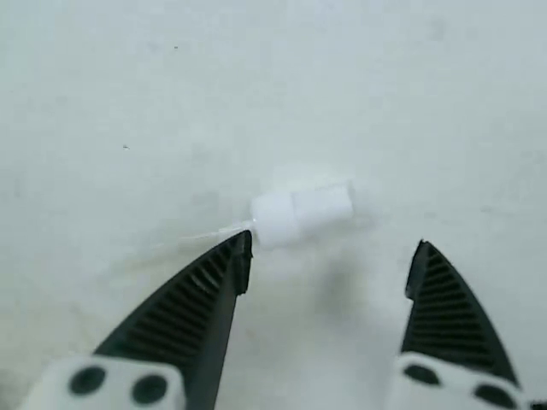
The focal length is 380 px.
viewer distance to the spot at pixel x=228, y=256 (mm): 124
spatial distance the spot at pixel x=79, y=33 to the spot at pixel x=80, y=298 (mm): 134
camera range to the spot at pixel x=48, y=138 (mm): 189
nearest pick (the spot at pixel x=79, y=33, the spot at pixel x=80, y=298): spot at pixel x=79, y=33
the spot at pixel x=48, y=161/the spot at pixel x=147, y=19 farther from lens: spot at pixel x=48, y=161
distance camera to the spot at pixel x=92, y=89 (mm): 179
